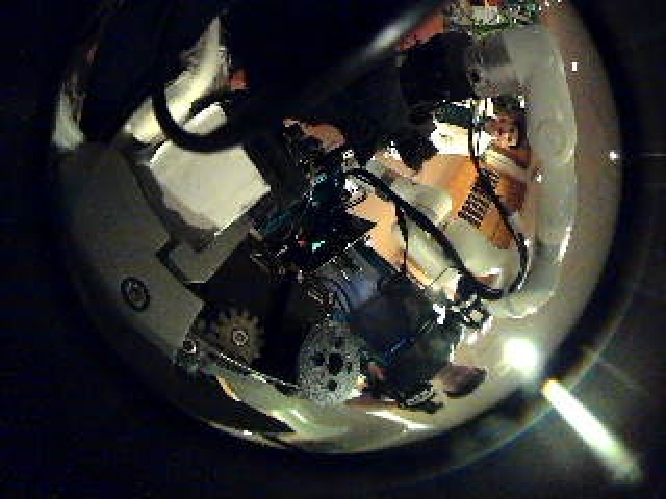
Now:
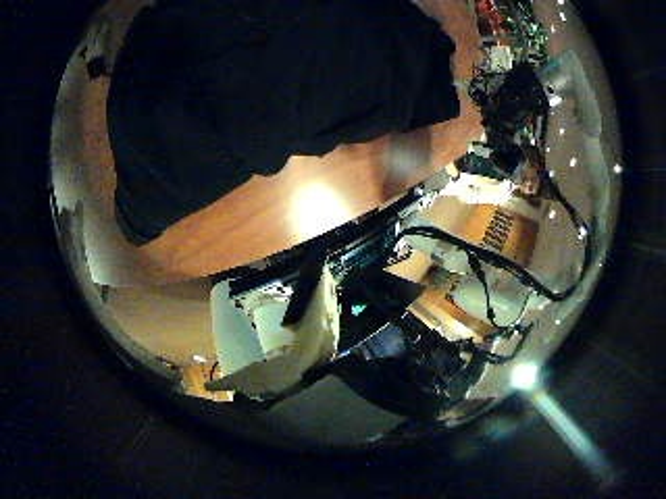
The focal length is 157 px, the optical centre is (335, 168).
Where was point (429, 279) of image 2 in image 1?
hidden
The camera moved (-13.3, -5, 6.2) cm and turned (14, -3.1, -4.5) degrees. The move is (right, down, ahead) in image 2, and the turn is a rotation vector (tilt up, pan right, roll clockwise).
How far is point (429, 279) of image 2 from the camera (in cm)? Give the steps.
Same point in image 1: hidden, so can't triangulate
Depth by eye ≈ 323.4 cm
